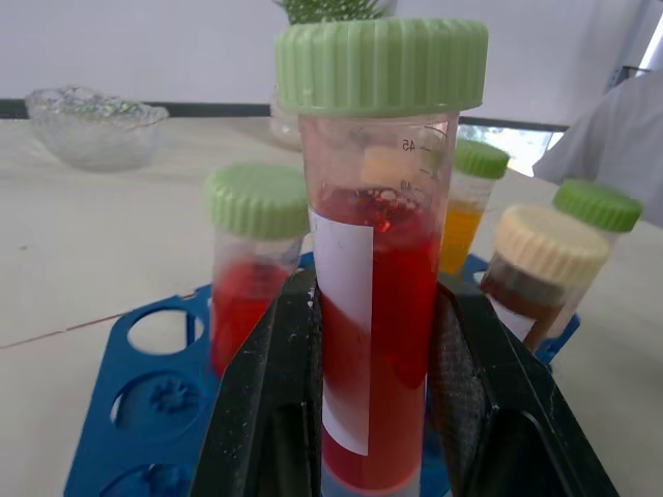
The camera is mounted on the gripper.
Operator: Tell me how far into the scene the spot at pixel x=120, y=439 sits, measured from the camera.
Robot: 121 mm
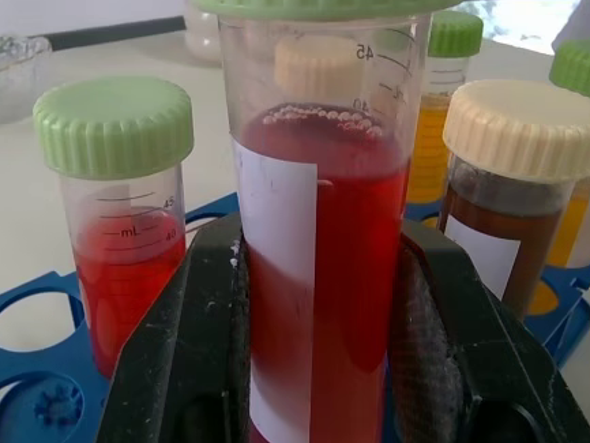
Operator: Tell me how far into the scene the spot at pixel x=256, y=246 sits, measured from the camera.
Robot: 76 mm
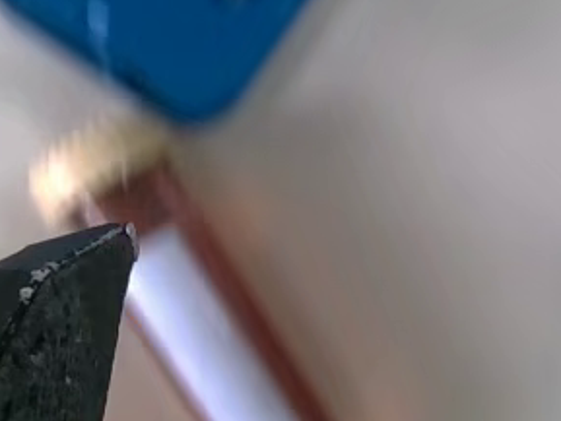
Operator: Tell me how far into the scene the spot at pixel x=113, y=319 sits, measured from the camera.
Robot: 95 mm
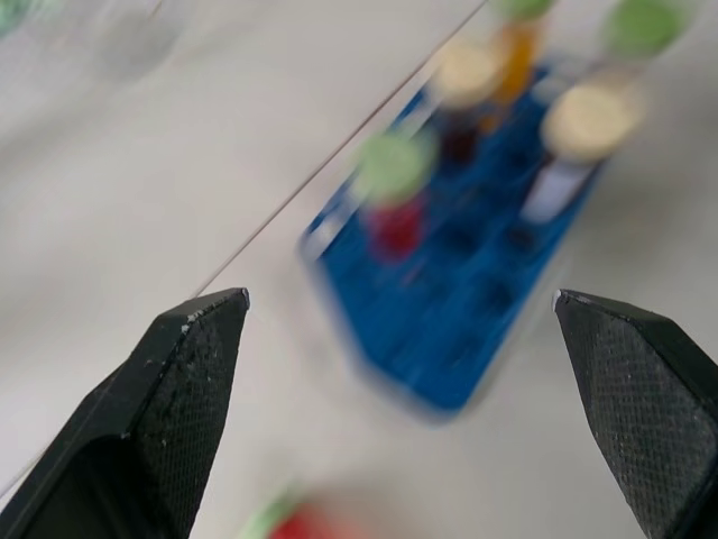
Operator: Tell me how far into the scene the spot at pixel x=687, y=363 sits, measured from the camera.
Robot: 65 mm
